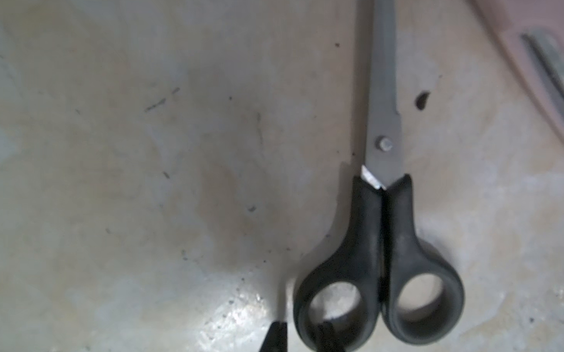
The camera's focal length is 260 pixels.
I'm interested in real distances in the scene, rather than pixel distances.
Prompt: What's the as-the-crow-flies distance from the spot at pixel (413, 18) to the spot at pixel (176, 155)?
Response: About 3.3 inches apart.

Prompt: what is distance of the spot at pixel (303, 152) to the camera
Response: Somewhere near 3.4 inches.

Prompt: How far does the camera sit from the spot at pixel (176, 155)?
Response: Depth: 3.4 inches.

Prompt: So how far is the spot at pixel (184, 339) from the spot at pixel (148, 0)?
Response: roughly 4.3 inches

